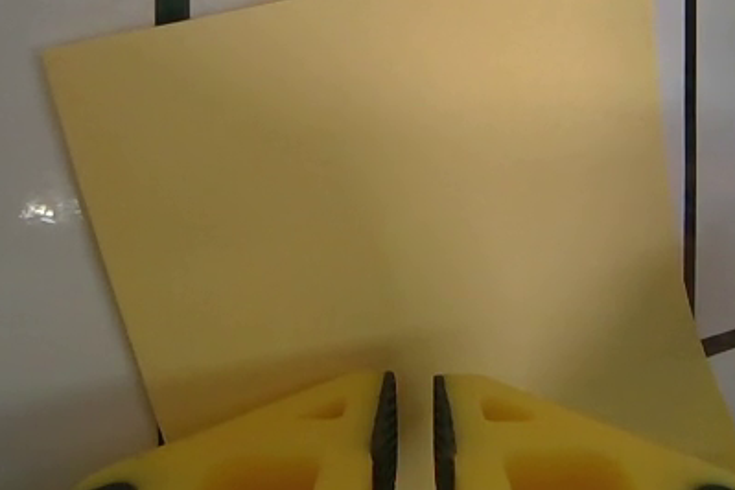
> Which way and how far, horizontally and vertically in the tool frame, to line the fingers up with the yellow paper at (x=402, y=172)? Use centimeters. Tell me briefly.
Shift 0.2 cm left and 2.3 cm up.
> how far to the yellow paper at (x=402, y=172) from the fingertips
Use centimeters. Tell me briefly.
Something like 3.1 cm.
